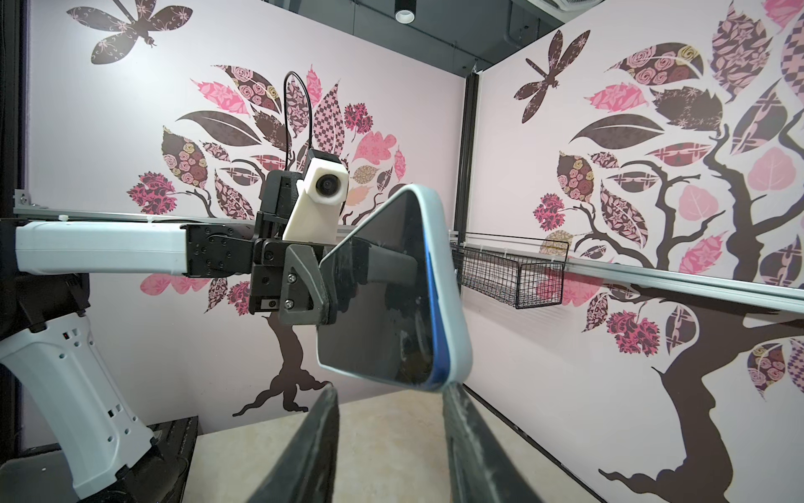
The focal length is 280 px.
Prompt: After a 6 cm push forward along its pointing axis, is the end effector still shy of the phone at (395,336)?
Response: No.

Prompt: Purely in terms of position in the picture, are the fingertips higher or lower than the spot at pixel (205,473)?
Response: Higher.

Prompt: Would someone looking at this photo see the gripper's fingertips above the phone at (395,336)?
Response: No.

